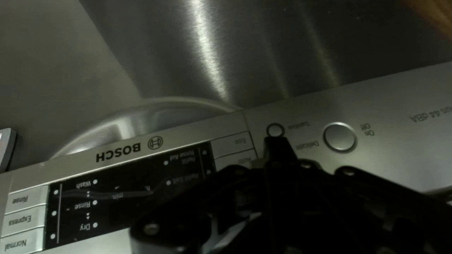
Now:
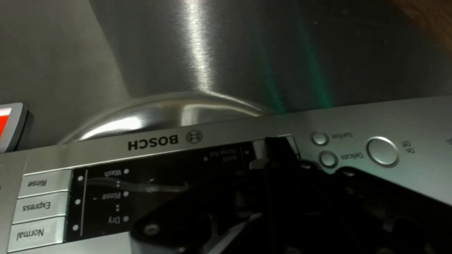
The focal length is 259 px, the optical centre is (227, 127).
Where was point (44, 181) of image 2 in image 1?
[26, 197]
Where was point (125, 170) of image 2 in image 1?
[94, 181]
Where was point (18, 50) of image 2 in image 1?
[10, 78]
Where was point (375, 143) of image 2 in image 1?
[333, 129]
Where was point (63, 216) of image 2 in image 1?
[42, 227]
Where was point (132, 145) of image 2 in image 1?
[100, 157]
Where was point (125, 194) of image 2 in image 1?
[94, 202]
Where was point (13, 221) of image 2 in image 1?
[2, 235]
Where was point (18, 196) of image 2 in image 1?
[5, 212]
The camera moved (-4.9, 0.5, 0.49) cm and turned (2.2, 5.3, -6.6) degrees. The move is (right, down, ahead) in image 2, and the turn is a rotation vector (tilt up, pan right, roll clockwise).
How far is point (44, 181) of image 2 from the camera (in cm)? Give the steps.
Same point in image 1: (26, 197)
Lens distortion: small
Corrected for the turn = (26, 197) rotated by (-2.2, -5.3, 6.6) degrees = (-26, 187)
Disparity in x = -26 - 44 = -70 px
Pixels from centre = -26 - 227 = -253 px
Depth = (focal length * move right - pixels from centre * move ahead) / disparity = (259 * (-4.9) - (-253) * 0.49) / (-70) = (-1269.1 - (-123.97)) / (-70) = -1145.13 / (-70) = 16.4 cm
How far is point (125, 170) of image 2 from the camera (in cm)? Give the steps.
Same point in image 1: (94, 181)
Lens distortion: small
Corrected for the turn = (94, 181) rotated by (-2.2, -5.3, 6.6) degrees = (55, 177)
Disparity in x = 55 - 125 = -70 px
Pixels from centre = 55 - 227 = -172 px
Depth = (focal length * move right - pixels from centre * move ahead) / disparity = (259 * (-4.9) - (-172) * 0.49) / (-70) = (-1269.1 - (-84.28)) / (-70) = -1184.82 / (-70) = 16.9 cm
